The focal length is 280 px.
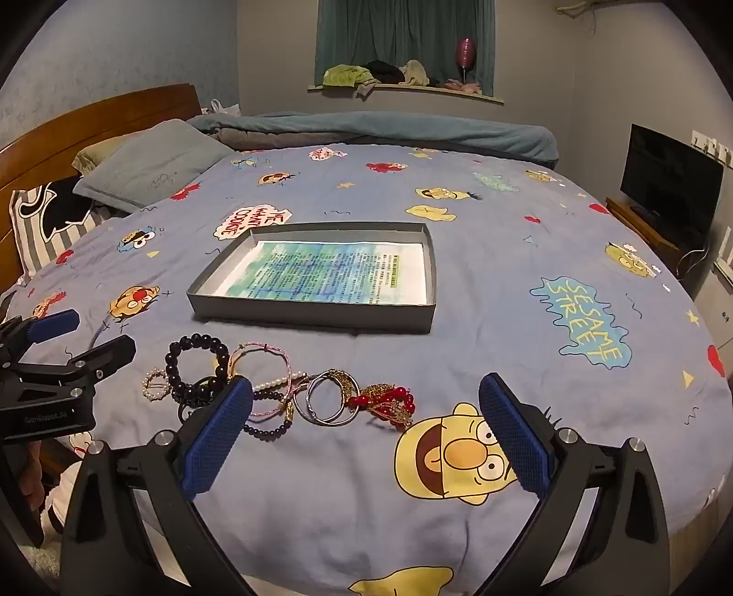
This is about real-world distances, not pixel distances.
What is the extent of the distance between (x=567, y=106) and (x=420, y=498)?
2.832 m

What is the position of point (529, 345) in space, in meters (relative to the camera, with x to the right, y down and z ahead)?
(0.177, 0.048, 0.261)

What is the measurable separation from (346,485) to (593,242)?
62.3 centimetres

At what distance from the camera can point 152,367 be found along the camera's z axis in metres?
0.252

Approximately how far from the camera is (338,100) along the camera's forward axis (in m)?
1.907

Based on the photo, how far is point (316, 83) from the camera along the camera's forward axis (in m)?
1.800

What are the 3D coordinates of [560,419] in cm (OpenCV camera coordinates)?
(18.3, 11.0, 19.5)

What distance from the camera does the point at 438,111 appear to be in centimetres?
186.7

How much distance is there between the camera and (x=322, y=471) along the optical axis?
0.617 ft

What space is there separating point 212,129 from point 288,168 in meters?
0.750

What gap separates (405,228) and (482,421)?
0.296 m

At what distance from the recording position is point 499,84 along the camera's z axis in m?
1.584

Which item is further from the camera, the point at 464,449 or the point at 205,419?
the point at 464,449

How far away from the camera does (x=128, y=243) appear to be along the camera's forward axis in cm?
48.5

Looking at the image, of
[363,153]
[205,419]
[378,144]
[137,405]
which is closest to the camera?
[205,419]

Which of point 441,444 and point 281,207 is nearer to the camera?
point 441,444

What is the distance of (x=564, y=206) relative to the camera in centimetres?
58.7

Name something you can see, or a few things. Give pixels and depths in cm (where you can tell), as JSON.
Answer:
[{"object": "shallow grey box", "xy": [311, 316], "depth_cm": 28.5}, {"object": "blue cartoon sheet", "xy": [527, 257], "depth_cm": 39.1}, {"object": "dark screen", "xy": [669, 179]}, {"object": "pearl ring clip", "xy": [155, 386]}, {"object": "black bead bracelet", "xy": [194, 367]}]
